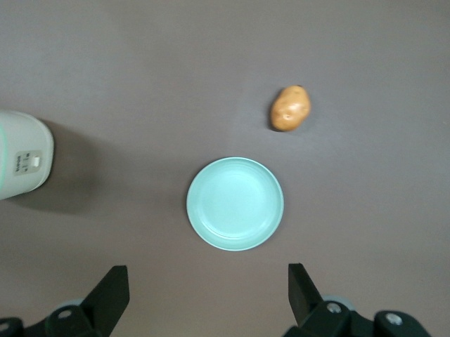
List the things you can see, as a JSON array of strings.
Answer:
["potato", "pale turquoise plate", "white and pale green appliance", "black gripper fingers", "grey surface"]
how far ahead along the gripper direction is the pale green plate at <235, 203>
Answer:
16 inches
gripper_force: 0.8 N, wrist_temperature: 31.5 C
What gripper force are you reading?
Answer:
My gripper force reading is 0.8 N.
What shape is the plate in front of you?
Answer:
The plate is round.
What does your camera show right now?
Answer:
I see a grey surface with a pale turquoise plate, a potato and part of a white and pale green appliance, with my two black gripper fingers at the bottom.
